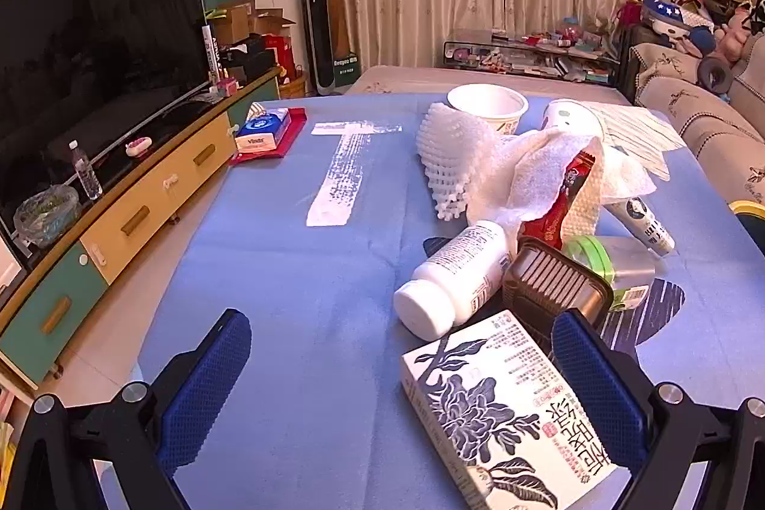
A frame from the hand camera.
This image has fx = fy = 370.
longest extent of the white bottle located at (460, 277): 8.6 cm
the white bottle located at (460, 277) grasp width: 4.4 cm
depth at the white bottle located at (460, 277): 22.1 cm
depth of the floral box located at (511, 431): 15.5 cm
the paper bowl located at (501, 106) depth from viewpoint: 43.2 cm
